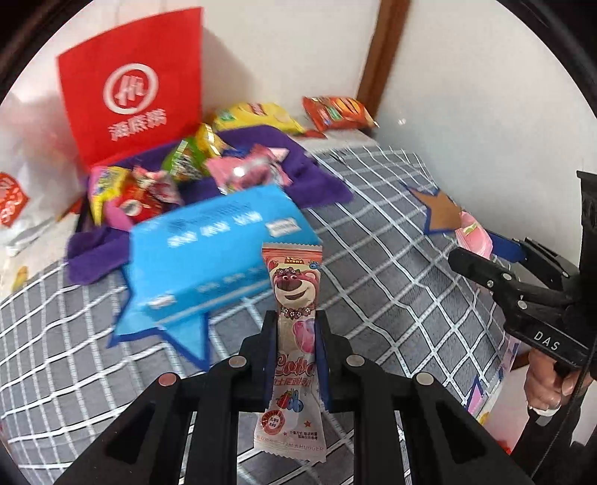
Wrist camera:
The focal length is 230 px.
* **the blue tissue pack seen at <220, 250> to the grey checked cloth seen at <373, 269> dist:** 6.5 in
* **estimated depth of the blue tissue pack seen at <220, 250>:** 6.5 in
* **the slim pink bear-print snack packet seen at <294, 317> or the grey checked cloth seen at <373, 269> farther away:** the grey checked cloth
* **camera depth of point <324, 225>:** 10.8 in
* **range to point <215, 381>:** 2.5 in
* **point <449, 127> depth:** 15.0 in
